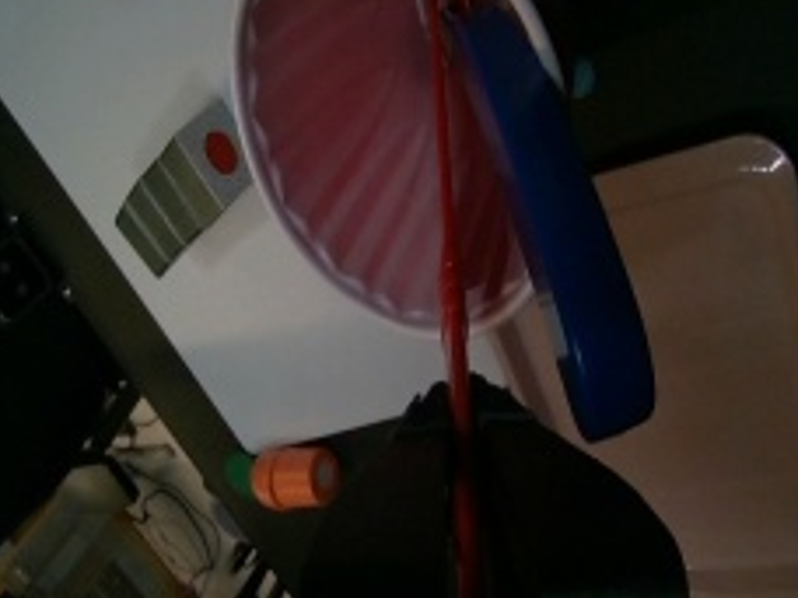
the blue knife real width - 1.6 cm
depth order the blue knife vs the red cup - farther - the red cup
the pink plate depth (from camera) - 25.6 cm
